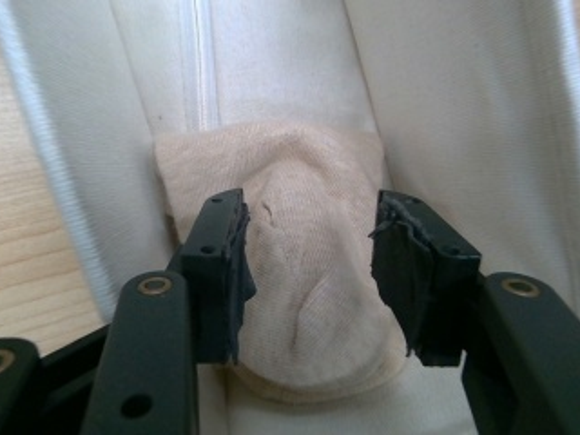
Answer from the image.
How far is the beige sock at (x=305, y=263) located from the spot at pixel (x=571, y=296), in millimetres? 70 mm
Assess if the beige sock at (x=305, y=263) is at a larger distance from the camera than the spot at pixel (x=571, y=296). yes
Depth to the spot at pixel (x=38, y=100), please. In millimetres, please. 65 mm
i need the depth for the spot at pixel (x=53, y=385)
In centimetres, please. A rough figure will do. 6 cm
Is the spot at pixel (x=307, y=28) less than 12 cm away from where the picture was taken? no
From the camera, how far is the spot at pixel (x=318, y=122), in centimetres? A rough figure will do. 17 cm
